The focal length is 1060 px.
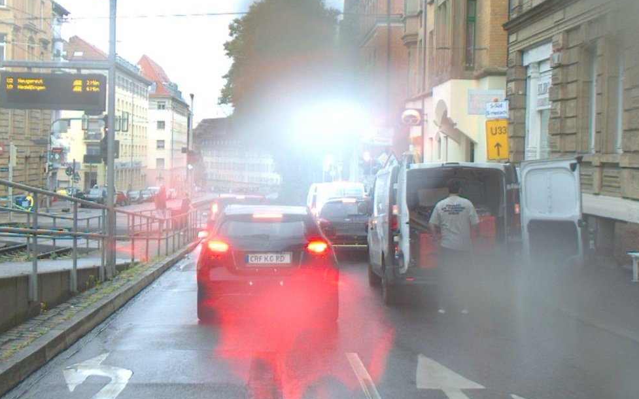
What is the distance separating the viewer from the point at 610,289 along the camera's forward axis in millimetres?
15717

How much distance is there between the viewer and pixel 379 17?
69.5 metres

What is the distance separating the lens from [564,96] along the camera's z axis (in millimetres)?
23129

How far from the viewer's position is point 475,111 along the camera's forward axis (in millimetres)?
27822

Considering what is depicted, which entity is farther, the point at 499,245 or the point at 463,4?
the point at 463,4

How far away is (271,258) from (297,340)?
3.15ft

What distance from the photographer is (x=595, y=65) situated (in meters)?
22.3

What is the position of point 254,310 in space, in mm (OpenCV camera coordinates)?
(-775, 1247, 12493)

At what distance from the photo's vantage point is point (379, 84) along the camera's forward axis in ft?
228

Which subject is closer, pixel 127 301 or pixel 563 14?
pixel 127 301

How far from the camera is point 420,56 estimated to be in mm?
46384

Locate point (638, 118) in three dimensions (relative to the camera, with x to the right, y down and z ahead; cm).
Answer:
(535, -131, 1849)

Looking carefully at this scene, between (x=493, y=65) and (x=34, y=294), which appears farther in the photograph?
(x=493, y=65)

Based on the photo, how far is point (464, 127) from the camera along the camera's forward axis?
32.8 metres

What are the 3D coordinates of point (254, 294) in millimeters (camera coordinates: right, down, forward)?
(-771, 1073, 12478)

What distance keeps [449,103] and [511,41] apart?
5.42 meters

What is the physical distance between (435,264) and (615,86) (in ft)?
24.4

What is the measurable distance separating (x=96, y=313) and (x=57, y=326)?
1240 millimetres

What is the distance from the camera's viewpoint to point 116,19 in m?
16.4

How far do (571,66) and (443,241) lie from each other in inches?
375

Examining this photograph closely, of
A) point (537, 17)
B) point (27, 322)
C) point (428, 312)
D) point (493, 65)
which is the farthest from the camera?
point (493, 65)

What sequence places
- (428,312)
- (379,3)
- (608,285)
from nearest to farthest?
1. (428,312)
2. (608,285)
3. (379,3)

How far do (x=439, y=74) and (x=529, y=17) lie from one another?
9.39 metres
